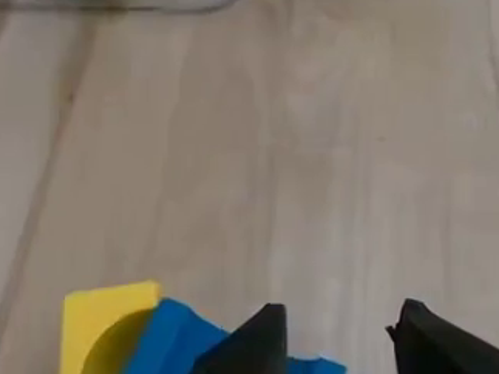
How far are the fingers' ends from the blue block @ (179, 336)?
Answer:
63 millimetres
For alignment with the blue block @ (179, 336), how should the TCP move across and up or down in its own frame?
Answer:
46 millimetres to the left, 25 millimetres down
